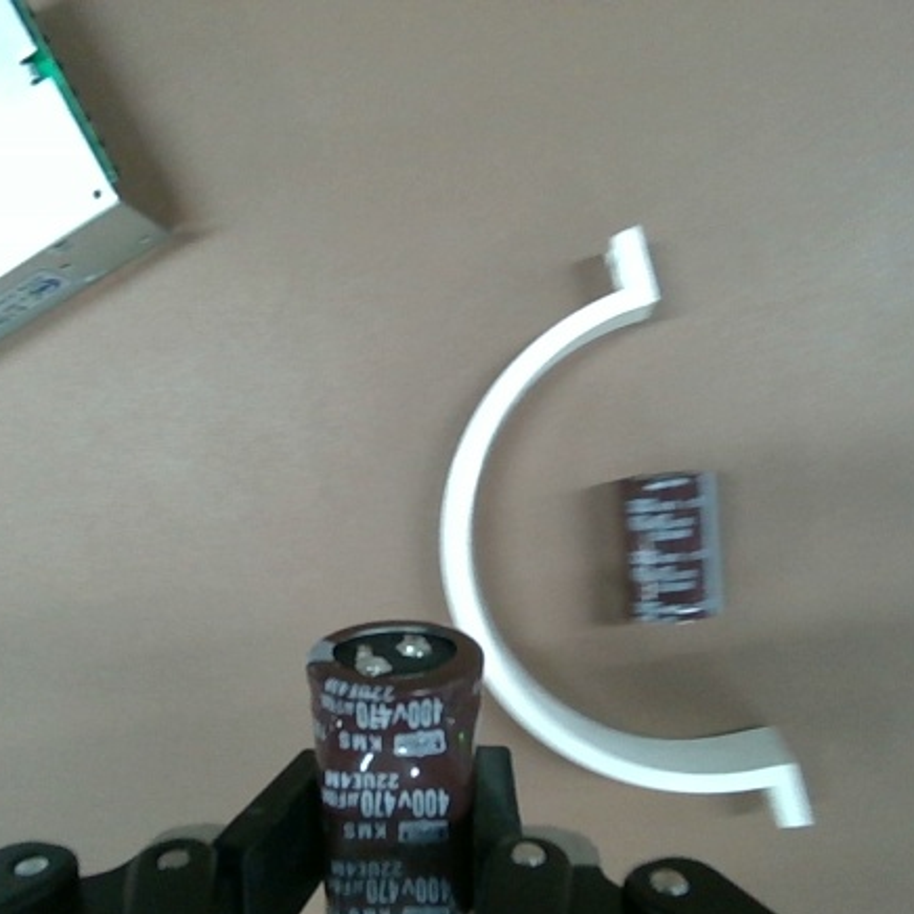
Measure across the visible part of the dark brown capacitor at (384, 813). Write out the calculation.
Physical size ≈ 2.3 cm
Opposite edges: (323, 813), (468, 813)
Size in pixels = 468 - 323 = 145 px
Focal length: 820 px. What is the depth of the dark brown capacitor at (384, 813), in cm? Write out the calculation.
Distance from the camera = focal length · physical size / size in pixels = 820 · 2.3 / 145 = 13.0 cm
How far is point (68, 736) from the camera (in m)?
0.307
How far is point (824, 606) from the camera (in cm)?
27.9
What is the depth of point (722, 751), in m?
0.275
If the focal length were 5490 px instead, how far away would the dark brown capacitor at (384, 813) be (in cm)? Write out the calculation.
Distance from the camera = focal length · physical size / size in pixels = 5490 · 2.3 / 145 = 87.1 cm
